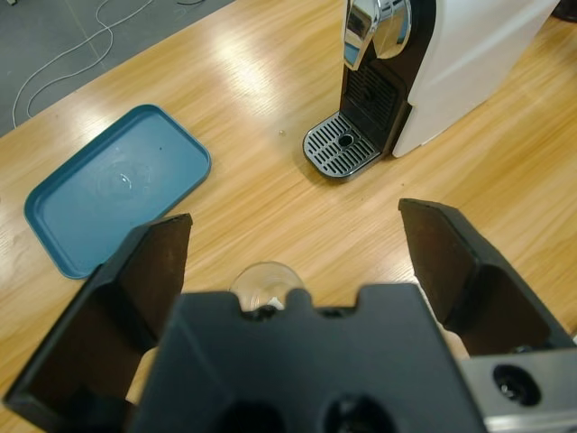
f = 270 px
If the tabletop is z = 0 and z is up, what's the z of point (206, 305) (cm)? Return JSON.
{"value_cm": 26.3}
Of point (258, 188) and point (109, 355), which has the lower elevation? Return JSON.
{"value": "point (258, 188)"}
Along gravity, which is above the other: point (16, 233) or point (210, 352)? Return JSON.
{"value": "point (210, 352)"}
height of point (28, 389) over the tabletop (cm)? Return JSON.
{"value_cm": 26.8}
